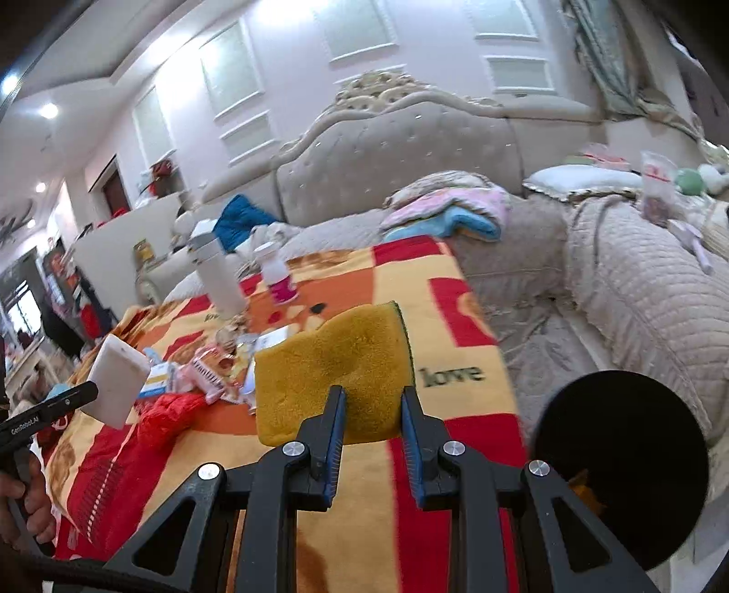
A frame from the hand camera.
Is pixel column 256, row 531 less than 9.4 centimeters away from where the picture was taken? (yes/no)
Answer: Yes
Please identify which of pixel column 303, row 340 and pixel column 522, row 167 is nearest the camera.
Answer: Pixel column 303, row 340
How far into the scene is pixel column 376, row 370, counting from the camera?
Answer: 11.2 centimeters
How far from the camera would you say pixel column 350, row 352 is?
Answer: 12.0 centimeters
